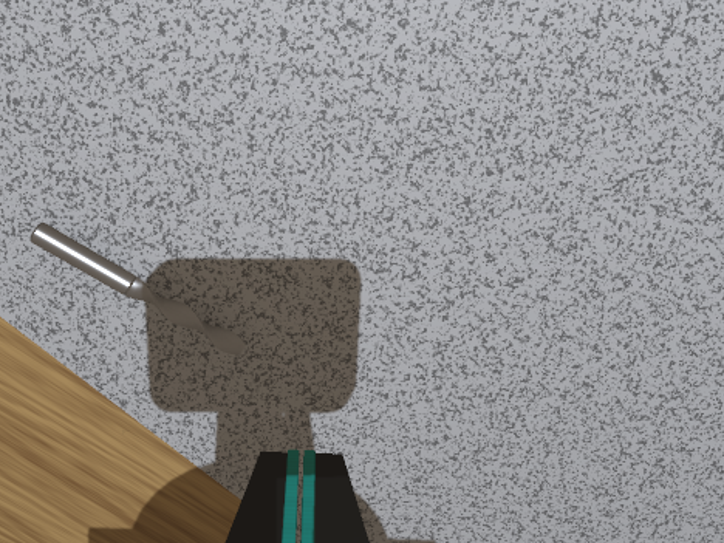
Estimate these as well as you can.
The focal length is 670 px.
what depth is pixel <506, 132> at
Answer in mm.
It's 202 mm away.
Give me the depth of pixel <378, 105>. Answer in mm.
I'd estimate 197 mm.
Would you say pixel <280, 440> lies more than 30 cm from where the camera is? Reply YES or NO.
NO
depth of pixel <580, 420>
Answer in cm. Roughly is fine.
It's about 24 cm away.
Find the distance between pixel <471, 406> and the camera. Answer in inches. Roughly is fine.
It's roughly 9 in from the lens.
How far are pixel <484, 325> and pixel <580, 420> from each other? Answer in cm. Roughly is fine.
I'd say 5 cm.
